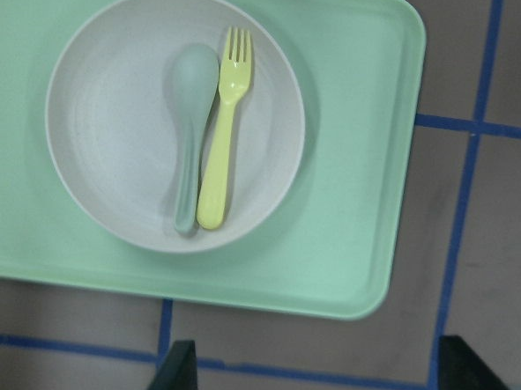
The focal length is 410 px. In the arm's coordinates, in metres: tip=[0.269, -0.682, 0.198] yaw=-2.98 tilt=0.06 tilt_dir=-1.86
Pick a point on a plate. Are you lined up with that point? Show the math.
Plate: pixel (112, 132)
Going straight down, the gripper lands at: (293, 258)
Gap right in the picture: about -0.147 m
Gap up in the picture: about 0.111 m
Picture right, in the arm's axes = (cos(yaw), sin(yaw)) = (cos(-2.98), sin(-2.98)) = (-0.987, -0.161)
Picture up, in the arm's axes = (-sin(yaw), cos(yaw)) = (0.161, -0.987)
Move = gap right * picture right + gap up * picture up = -0.147 * (-0.987, -0.161) + 0.111 * (0.161, -0.987) = (0.163, -0.086) m
Target = tip + move = (0.269, -0.682) + (0.163, -0.086) = (0.432, -0.768) m
Distance to move = sqrt(0.163^2 + (-0.086)^2) = 0.184 m
Lined up (within 0.02 m)? 0.184 >= 0.02, so no
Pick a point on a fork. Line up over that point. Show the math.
Fork: pixel (235, 70)
Going straight down, the gripper lands at: (293, 258)
Gap right in the picture: about -0.043 m
Gap up in the picture: about 0.157 m
Picture right, in the arm's axes = (cos(yaw), sin(yaw)) = (cos(-2.98), sin(-2.98)) = (-0.987, -0.161)
Picture up, in the arm's axes = (-sin(yaw), cos(yaw)) = (0.161, -0.987)
Move = gap right * picture right + gap up * picture up = -0.043 * (-0.987, -0.161) + 0.157 * (0.161, -0.987) = (0.068, -0.148) m
Target = tip + move = (0.269, -0.682) + (0.068, -0.148) = (0.337, -0.830) m
Distance to move = sqrt(0.068^2 + (-0.148)^2) = 0.163 m
Lined up to begin with (within 0.02 m)? 0.163 >= 0.02, so no
